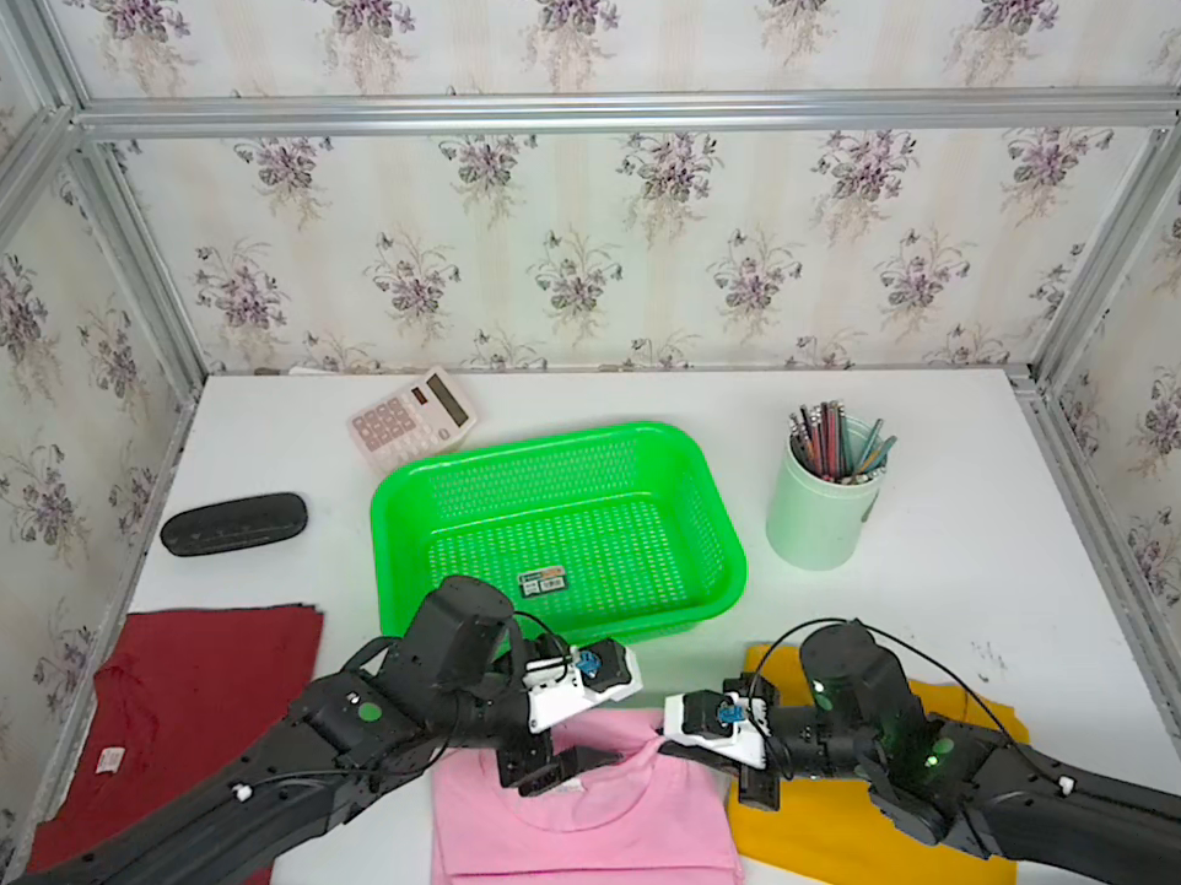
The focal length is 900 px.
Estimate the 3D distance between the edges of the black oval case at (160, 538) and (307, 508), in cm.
16.6
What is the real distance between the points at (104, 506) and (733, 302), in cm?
82.2
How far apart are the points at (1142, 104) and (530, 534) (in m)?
0.82
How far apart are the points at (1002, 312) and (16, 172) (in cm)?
115.9
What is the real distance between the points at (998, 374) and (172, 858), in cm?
114.9
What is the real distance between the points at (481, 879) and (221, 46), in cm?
86.9
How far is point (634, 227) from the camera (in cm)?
111.8
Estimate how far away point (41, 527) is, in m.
0.95
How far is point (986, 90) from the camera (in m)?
0.98
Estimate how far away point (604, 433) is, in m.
1.04
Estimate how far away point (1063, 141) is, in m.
1.03
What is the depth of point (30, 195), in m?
0.85
